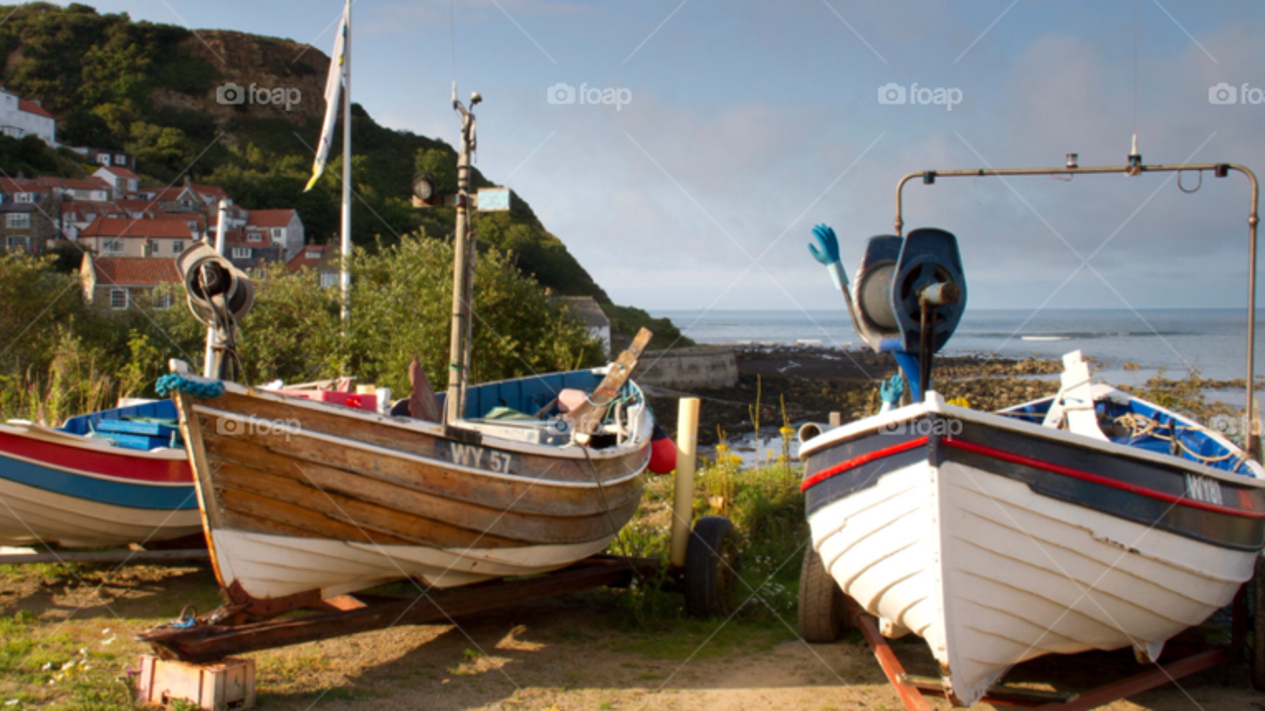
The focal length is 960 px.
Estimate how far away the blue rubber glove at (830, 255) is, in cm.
505.5
